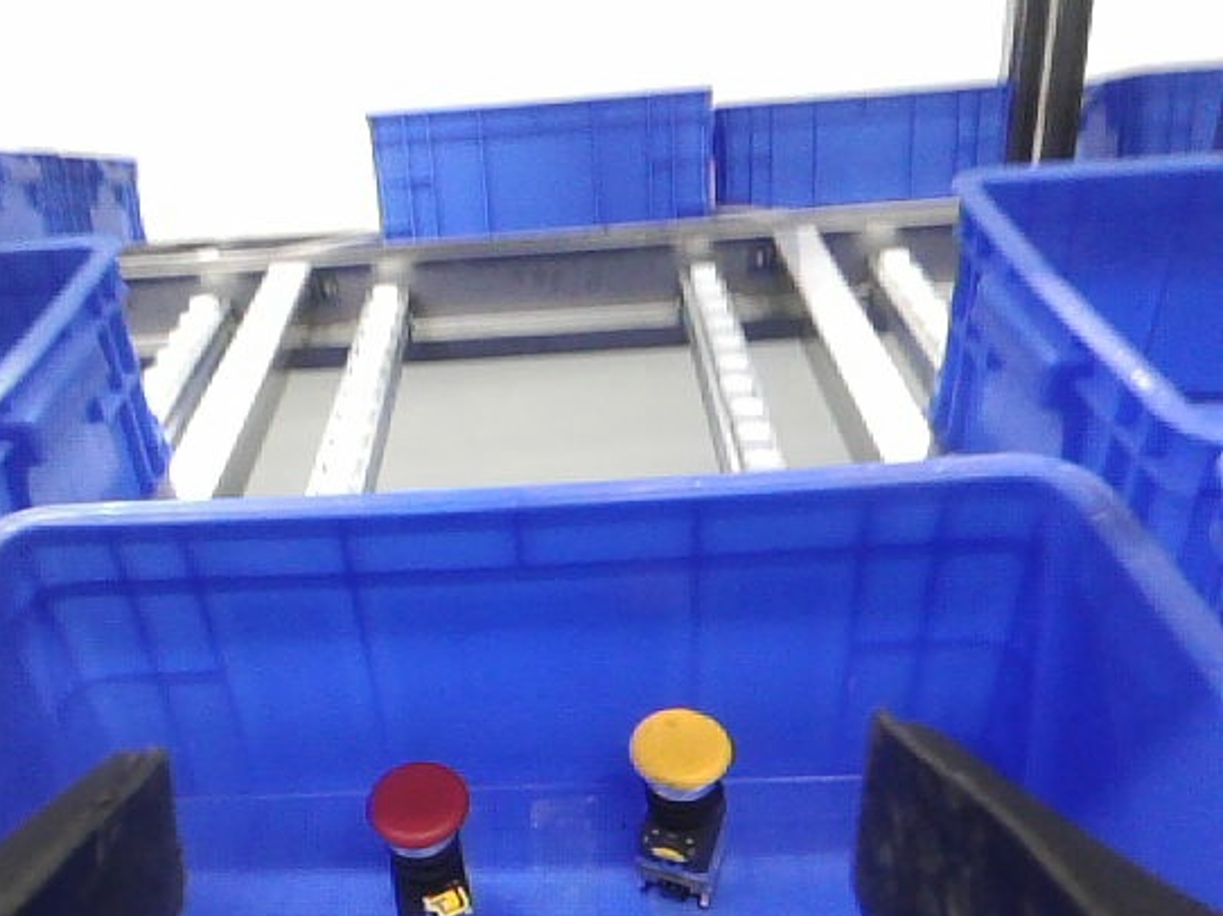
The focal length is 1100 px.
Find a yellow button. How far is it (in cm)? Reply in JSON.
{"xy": [678, 745], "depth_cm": 42.0}
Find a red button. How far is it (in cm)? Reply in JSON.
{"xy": [418, 806], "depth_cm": 41.4}
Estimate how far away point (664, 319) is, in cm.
104.3
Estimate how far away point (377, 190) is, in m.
1.368
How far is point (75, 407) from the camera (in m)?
0.621
